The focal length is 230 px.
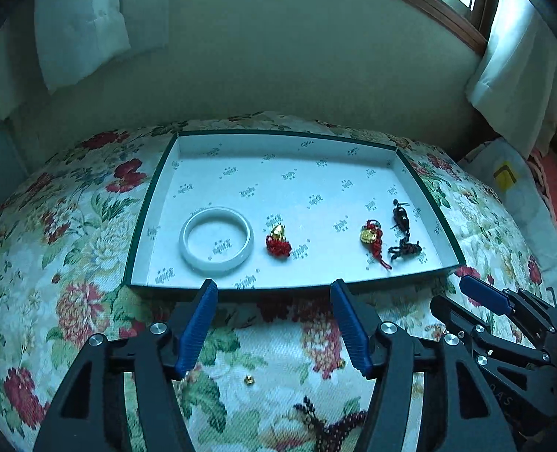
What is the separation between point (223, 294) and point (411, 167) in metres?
0.299

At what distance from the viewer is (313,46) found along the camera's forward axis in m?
0.352

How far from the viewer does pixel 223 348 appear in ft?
0.499

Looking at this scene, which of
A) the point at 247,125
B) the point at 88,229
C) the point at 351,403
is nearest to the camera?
the point at 351,403

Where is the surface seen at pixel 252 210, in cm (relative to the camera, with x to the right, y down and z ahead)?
(-2.7, -1.7, 23.7)

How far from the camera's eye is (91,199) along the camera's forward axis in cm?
21.9

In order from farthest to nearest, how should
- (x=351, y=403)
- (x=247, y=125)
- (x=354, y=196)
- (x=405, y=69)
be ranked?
1. (x=405, y=69)
2. (x=247, y=125)
3. (x=354, y=196)
4. (x=351, y=403)

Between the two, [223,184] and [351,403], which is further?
[223,184]

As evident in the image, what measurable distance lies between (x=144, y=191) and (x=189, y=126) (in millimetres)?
197

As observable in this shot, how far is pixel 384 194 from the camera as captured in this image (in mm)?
285

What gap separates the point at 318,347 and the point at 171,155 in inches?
10.36

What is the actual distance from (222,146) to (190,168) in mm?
53

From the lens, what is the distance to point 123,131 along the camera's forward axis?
1.155 feet

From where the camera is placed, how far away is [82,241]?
182 mm

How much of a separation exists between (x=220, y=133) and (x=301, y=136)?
0.355 feet

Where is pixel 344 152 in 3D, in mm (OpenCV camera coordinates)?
(97, -108, 314)

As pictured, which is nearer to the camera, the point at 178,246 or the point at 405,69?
the point at 178,246

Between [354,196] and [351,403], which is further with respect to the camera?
[354,196]

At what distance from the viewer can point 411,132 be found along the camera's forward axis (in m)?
0.550

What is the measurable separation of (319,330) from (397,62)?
1.894 feet

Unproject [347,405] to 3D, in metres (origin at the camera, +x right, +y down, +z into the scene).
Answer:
(0.055, 0.141, 0.131)

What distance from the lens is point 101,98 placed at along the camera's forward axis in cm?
31.9

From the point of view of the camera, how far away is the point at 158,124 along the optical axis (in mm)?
373
